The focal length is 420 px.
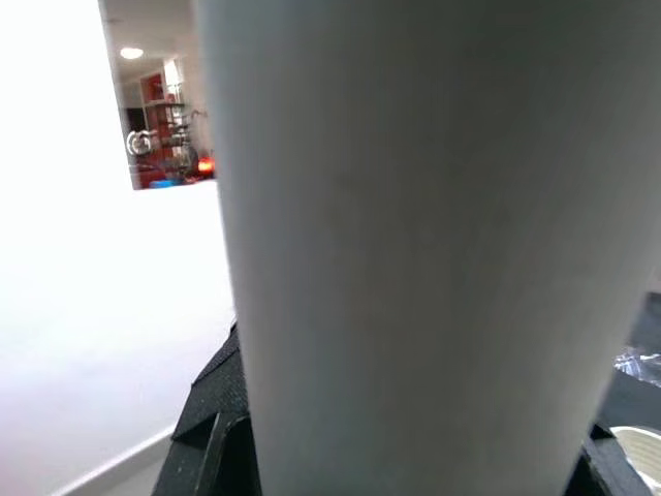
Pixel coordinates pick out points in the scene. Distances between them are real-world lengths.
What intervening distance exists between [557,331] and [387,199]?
0.026 metres

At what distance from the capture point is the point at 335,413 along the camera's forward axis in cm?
5.3

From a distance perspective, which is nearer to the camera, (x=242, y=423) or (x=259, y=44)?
(x=259, y=44)

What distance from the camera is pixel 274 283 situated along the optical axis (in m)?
0.048

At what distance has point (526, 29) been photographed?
3.5 cm

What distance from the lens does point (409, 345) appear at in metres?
0.047

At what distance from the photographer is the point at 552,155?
0.128 ft

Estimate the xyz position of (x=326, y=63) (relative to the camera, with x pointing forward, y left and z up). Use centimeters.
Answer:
(3.7, 0.0, 1.6)

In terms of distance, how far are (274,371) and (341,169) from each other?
0.094 feet

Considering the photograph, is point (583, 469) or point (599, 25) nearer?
point (599, 25)

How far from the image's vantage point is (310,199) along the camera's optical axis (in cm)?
4.2

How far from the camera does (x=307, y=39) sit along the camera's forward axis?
0.120 feet

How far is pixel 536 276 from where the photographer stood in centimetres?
4.4

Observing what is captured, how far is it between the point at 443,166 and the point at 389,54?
11 millimetres

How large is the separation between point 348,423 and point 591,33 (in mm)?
49

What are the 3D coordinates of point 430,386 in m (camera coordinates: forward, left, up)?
(0.049, -0.012, -0.017)

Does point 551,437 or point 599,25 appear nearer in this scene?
point 599,25

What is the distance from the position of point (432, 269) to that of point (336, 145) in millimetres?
16

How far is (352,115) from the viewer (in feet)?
0.127

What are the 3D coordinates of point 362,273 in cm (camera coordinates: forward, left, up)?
(4.5, -0.4, -0.3)
